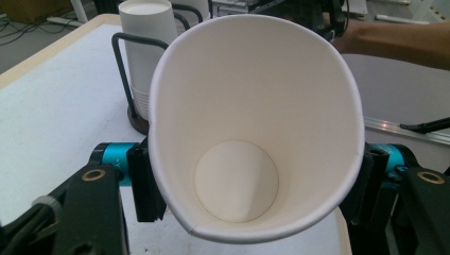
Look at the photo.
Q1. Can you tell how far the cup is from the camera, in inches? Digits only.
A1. 5.0

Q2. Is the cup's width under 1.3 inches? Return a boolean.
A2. False

